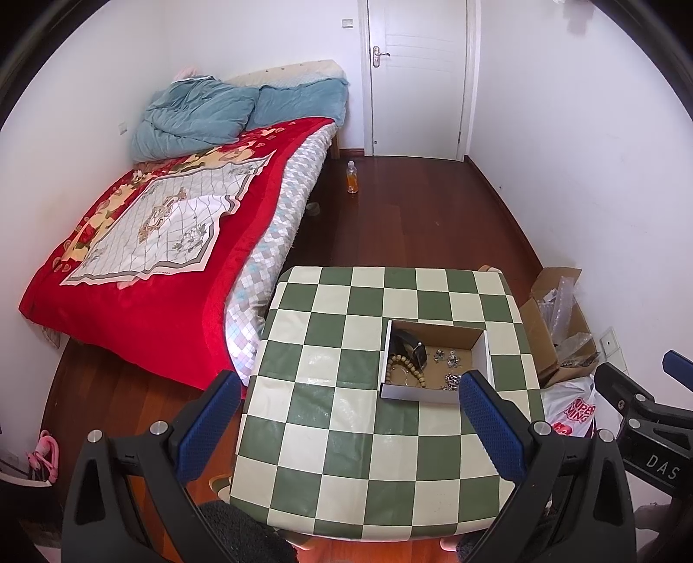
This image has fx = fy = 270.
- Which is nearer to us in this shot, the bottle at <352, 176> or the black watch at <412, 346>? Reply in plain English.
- For the bottle at <352, 176> versus the black watch at <412, 346>, closer to the camera is the black watch.
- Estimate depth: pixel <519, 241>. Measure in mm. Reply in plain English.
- Seen from the camera, pixel <519, 241> lies at a depth of 1340 mm.
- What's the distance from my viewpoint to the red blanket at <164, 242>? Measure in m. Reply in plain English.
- The distance from the camera to the red blanket at <164, 242> is 0.688 m.
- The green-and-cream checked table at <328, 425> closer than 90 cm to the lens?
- Yep
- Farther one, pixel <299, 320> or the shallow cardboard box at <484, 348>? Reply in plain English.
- Out of pixel <299, 320> and the shallow cardboard box at <484, 348>, the one further from the camera is pixel <299, 320>.
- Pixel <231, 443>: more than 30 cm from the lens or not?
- Yep
